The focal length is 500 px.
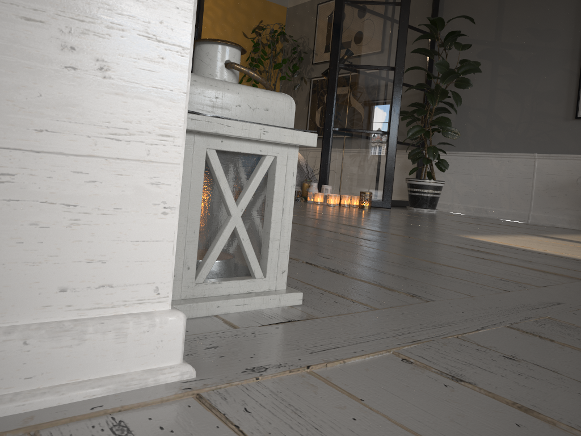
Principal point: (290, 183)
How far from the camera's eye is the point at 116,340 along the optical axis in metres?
0.52

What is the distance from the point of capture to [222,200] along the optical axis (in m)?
0.86

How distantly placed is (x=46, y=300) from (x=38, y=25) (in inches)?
10.4

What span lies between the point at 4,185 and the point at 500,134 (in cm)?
468

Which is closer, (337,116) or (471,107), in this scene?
(337,116)

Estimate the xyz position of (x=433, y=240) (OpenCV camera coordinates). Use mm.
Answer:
(637, 253, 2240)

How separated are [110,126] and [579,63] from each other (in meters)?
4.46

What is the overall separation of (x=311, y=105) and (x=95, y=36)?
20.6ft

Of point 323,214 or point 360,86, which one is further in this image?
point 360,86

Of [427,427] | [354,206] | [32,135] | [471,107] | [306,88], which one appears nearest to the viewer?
[32,135]

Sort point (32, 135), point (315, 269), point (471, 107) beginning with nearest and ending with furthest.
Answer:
point (32, 135), point (315, 269), point (471, 107)

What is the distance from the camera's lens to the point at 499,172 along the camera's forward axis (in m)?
4.57

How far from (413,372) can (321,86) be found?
6096 mm

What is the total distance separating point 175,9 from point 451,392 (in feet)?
1.81

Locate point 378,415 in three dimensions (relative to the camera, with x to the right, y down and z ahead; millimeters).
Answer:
(93, 245, 531)

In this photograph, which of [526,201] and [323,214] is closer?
[323,214]

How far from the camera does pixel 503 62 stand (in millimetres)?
4598

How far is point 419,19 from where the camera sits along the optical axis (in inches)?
199

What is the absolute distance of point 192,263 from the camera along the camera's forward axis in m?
0.81

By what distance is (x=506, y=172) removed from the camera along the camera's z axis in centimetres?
451

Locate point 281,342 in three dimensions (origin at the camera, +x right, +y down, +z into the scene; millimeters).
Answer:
(-13, 227, 716)

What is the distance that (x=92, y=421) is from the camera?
1.53 ft

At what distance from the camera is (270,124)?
2.96 ft
